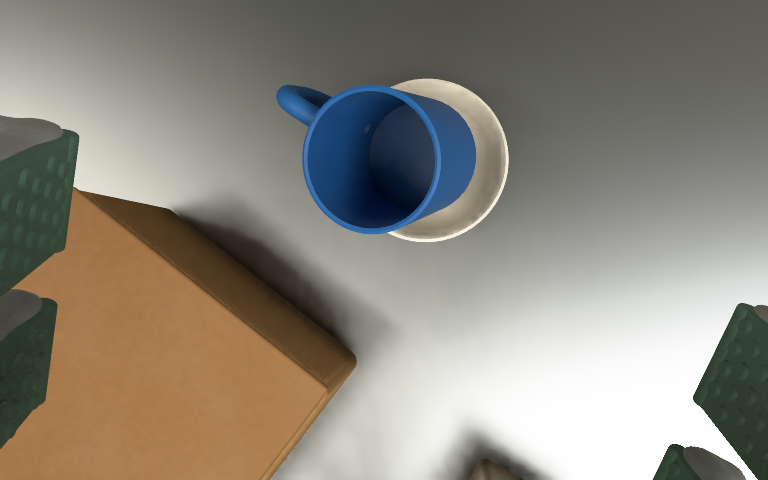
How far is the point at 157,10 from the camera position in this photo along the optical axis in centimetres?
52.6

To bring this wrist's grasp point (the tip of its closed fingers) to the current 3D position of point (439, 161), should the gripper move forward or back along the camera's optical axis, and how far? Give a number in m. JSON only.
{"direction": "forward", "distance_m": 0.201}

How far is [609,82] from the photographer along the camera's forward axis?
1.629ft

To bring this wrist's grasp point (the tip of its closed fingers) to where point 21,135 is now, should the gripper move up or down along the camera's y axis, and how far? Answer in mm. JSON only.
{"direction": "up", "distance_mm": 34}

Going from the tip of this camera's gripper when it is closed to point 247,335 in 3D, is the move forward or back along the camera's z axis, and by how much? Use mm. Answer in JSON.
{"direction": "forward", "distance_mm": 249}

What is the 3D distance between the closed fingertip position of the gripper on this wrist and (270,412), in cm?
26.3

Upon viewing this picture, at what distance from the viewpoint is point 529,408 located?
49.3cm

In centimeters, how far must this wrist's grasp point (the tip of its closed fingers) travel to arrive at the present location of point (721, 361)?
5.8

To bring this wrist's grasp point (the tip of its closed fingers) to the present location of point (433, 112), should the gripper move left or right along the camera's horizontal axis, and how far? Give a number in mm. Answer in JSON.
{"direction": "right", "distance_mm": 23}

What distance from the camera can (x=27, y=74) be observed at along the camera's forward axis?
533 millimetres

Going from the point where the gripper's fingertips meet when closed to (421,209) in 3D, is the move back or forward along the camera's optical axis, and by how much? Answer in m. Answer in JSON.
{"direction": "forward", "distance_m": 0.206}

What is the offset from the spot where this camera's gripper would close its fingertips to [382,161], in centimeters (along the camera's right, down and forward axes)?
(-0.1, -6.5, 29.4)

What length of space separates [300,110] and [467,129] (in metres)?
0.10

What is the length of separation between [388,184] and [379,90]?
0.10 meters

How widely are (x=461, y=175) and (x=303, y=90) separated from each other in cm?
9.6

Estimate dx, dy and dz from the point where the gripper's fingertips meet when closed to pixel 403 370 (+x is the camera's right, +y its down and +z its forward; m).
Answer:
(0.013, 0.071, 0.374)

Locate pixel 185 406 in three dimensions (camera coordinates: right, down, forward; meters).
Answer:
(-0.104, 0.087, 0.378)

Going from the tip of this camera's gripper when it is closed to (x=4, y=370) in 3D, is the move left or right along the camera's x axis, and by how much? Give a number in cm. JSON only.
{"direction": "left", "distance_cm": 5.6}

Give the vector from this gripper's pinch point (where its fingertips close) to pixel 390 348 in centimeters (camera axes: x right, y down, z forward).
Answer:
(0.4, 5.6, 37.5)

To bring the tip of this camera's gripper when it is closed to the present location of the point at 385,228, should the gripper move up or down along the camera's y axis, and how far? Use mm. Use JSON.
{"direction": "up", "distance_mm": 25}
